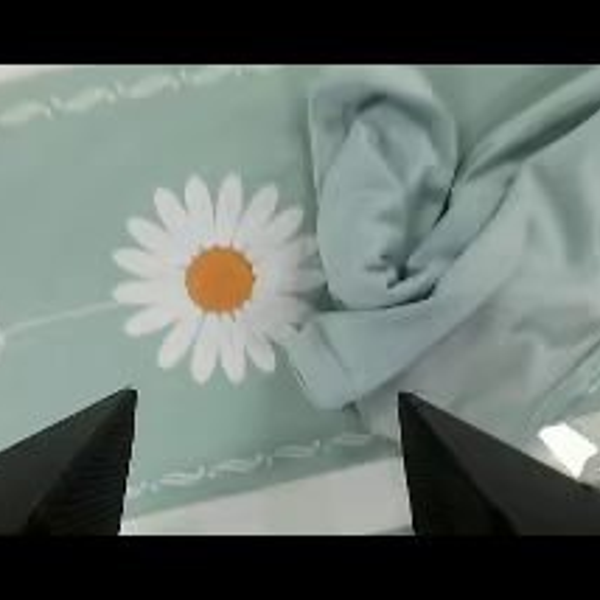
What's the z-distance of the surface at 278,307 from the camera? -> 388 mm
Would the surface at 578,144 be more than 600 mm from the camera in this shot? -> No
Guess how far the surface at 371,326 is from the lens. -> 396 mm
